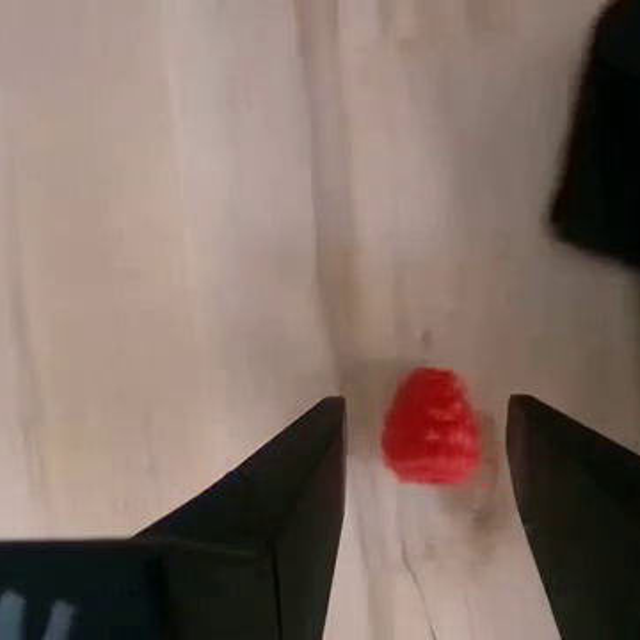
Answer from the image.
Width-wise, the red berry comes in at 2.3 cm.
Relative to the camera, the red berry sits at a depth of 13.3 cm.
